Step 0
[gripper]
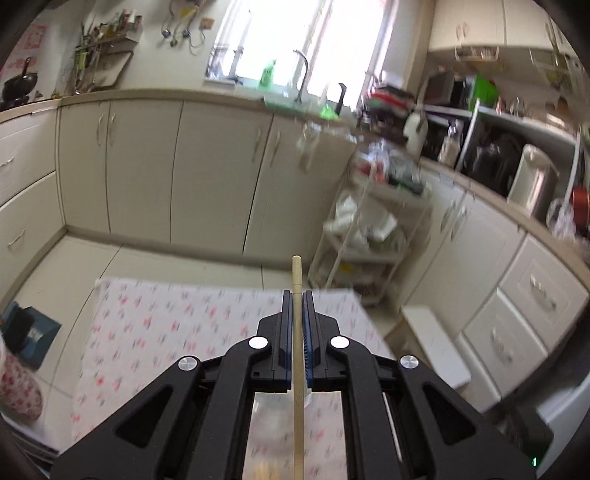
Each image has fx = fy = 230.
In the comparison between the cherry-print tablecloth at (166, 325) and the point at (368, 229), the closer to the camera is the cherry-print tablecloth at (166, 325).
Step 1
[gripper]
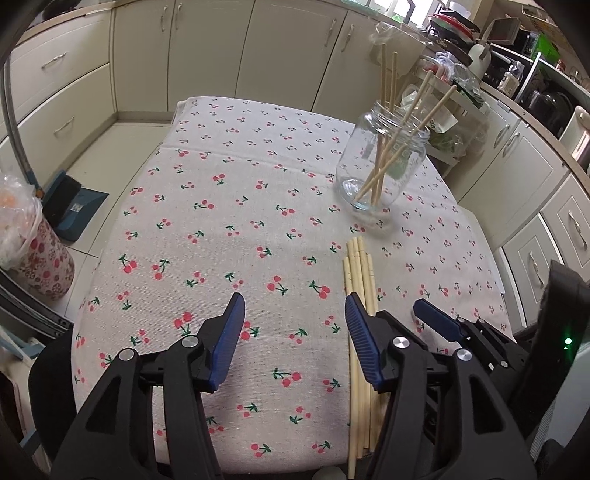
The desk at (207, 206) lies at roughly 20.3 centimeters from the camera.
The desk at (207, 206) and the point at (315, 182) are 13.2 centimeters apart.
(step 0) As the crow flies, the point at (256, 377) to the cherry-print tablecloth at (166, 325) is 30.7 centimeters.
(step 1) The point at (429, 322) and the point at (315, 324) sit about 10.7 centimeters from each other.
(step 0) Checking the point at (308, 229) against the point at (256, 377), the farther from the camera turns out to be the point at (308, 229).
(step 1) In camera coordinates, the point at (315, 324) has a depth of 16.5 centimeters.
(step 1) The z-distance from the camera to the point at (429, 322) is 16.9 centimeters.
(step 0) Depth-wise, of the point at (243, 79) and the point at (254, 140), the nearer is the point at (254, 140).
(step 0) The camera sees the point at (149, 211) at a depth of 90.4 centimeters.
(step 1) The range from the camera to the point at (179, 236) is 17.6 centimeters.
